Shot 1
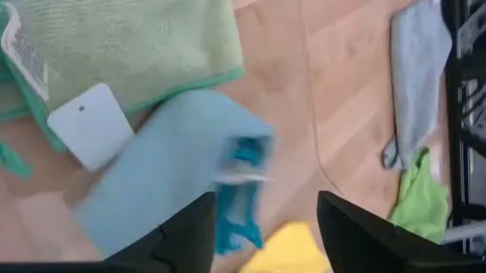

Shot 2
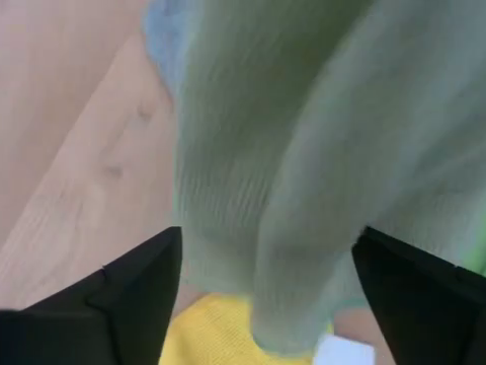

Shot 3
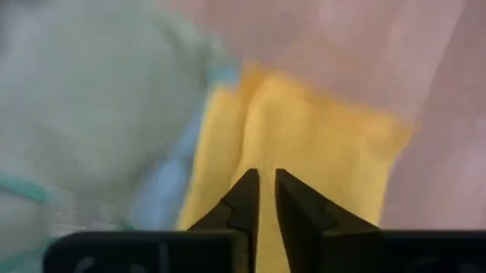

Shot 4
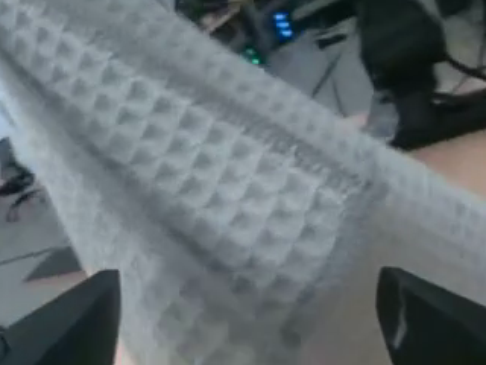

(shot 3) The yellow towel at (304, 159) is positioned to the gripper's right.
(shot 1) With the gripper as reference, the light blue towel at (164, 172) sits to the left.
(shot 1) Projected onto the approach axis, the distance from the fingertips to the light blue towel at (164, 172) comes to 2 inches.
